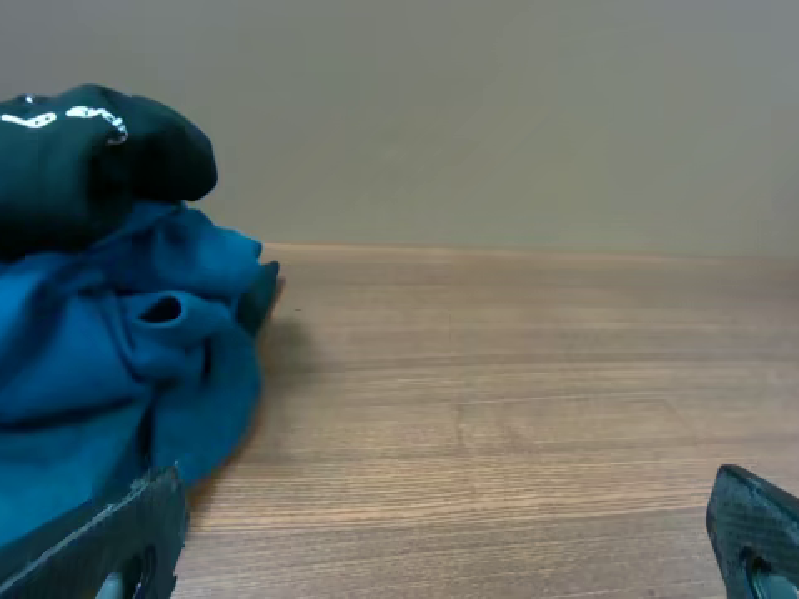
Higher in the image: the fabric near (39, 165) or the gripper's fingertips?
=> the fabric near (39, 165)
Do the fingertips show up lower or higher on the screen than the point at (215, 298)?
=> lower
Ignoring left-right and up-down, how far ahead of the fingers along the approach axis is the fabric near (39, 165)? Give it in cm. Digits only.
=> 17
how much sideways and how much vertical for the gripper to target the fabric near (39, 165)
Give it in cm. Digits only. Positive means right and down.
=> [-18, -2]
